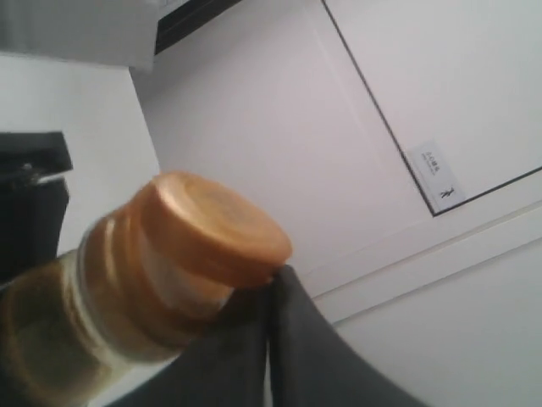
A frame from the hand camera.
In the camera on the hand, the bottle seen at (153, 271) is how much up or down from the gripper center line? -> up by 1.9 cm
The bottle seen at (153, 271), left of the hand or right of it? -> left
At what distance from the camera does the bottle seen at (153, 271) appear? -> approximately 9.7 cm
